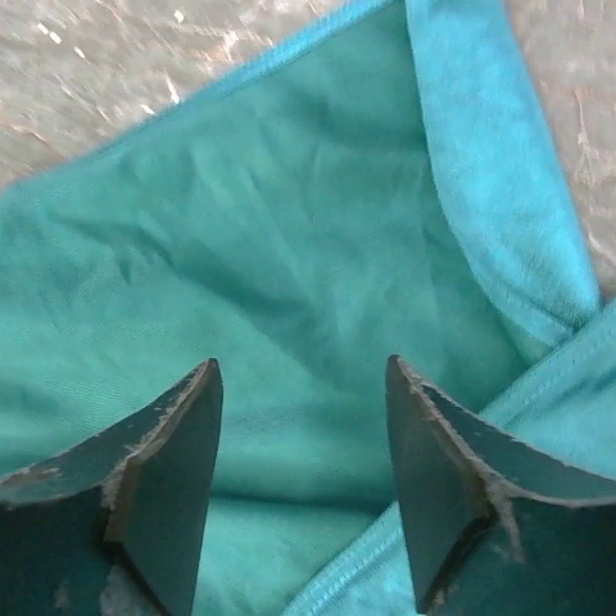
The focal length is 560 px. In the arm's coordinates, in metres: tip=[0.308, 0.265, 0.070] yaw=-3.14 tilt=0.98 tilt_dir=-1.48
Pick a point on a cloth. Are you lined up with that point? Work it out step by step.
Cloth: pixel (317, 227)
Where the gripper would land, going straight down: (326, 368)
Offset right in the picture ≈ -0.003 m
Offset up in the picture ≈ 0.053 m
Picture right, in the arm's axes = (cos(yaw), sin(yaw)) = (cos(-3.14), sin(-3.14)) = (-1.000, -0.002)
Picture up, in the arm's axes = (-sin(yaw), cos(yaw)) = (0.002, -1.000)
Move = offset right × picture right + offset up × picture up = -0.003 × (-1.000, -0.002) + 0.053 × (0.002, -1.000) = (0.003, -0.053) m
Goal = tip + move = (0.308, 0.265) + (0.003, -0.053) = (0.311, 0.212) m
Distance to move = √(0.003² + (-0.053)²) = 0.053 m
Lined up (within 0.02 m)? 0.053 ≥ 0.02, so no
